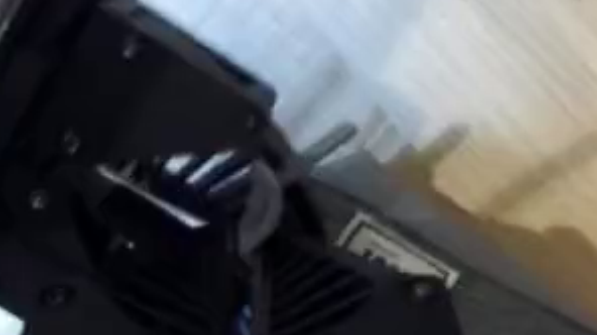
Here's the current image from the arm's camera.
1. Tell me which of the spot at pixel [109, 200] and the spot at pixel [347, 13] is more distant from the lens.
spot at pixel [347, 13]
2. Distance of the spot at pixel [33, 144] from the lens in cm? Digits only.
18.0
3. Compared with the spot at pixel [142, 35], is the spot at pixel [414, 91] closer to the camera?
No
4. Are the camera and the spot at pixel [489, 142] separated by more than 40 cm?
No
5. Looking at this photo, what's the depth of the spot at pixel [17, 249] in cm? Digits only.
18.6
